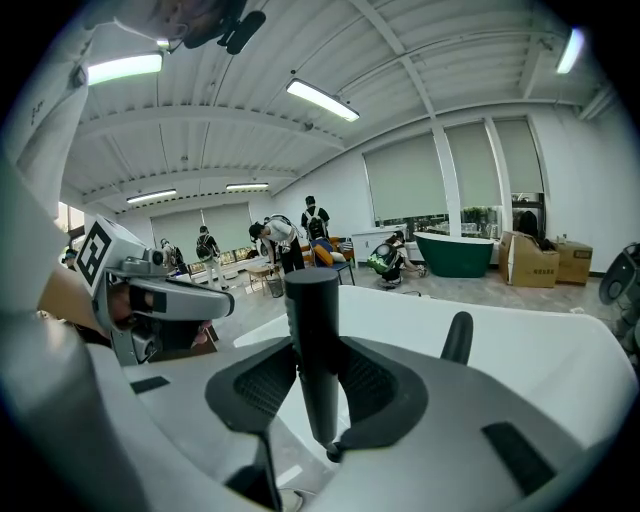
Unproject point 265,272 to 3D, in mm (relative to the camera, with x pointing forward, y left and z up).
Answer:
(2516, 933, -166)

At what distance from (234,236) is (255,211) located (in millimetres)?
1112

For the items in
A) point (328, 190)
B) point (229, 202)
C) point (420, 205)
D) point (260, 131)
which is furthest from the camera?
point (229, 202)

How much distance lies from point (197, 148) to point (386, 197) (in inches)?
146.27

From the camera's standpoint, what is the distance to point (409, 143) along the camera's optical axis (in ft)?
7.218

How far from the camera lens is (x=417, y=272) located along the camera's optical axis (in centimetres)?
232.8

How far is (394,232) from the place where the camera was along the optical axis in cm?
228.5

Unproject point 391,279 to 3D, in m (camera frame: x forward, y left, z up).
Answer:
(2.119, -1.063, -0.247)

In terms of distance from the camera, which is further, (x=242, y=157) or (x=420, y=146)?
(x=242, y=157)

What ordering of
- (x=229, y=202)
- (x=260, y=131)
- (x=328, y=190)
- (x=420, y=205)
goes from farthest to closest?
(x=229, y=202) → (x=328, y=190) → (x=420, y=205) → (x=260, y=131)

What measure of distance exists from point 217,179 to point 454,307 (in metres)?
4.820

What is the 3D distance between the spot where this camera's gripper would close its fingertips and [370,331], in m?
0.846

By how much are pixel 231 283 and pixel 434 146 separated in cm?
538.9

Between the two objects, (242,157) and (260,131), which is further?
(242,157)

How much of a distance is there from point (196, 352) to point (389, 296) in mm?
1210

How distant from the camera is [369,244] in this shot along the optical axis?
2836 millimetres

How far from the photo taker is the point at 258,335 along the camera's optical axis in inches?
24.14

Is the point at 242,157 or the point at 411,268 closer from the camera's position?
the point at 411,268

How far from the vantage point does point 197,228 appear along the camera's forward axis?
394.3 centimetres

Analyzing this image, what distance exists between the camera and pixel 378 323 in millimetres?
775

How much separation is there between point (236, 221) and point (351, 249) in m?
3.882

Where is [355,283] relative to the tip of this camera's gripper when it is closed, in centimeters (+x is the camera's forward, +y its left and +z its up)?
(232.5, -59.1, -28.6)

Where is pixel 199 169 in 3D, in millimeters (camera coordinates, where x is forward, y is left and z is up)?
(2426, 2571, 1999)

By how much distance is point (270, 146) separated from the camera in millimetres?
2518

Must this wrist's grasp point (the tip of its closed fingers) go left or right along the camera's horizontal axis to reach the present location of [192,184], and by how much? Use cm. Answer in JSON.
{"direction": "left", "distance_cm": 320.8}

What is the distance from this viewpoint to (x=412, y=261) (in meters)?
2.744

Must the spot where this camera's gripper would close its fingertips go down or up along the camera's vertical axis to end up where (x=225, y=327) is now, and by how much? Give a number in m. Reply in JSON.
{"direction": "down", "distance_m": 0.777}
